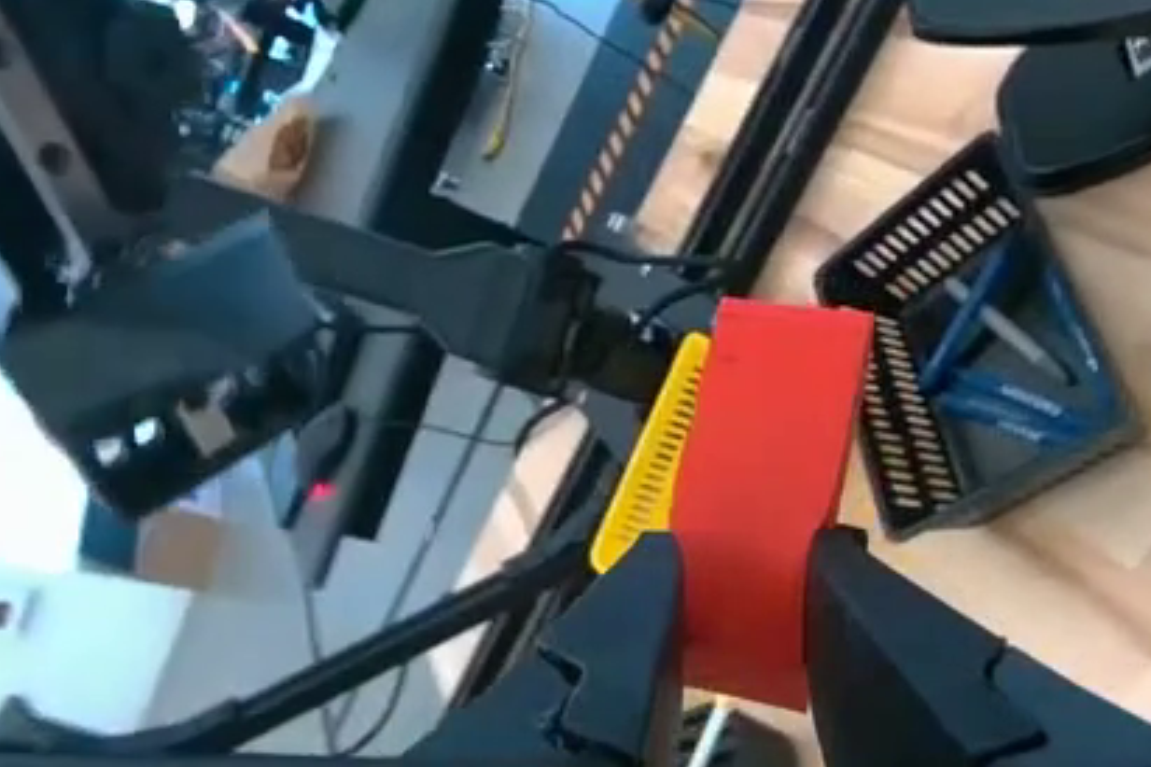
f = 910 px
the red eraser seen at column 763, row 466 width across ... 2 centimeters
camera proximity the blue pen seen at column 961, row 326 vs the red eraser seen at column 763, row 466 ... the red eraser
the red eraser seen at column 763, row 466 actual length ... 5 centimeters
